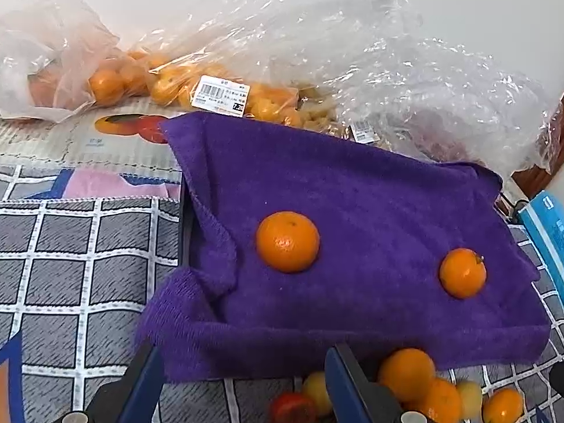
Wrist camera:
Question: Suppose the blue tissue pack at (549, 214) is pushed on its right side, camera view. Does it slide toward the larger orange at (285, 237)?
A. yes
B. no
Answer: A.

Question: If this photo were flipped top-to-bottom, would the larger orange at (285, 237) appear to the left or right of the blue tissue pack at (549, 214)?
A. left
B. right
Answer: A.

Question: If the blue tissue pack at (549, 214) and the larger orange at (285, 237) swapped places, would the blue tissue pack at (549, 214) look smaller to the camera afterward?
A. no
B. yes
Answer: A.

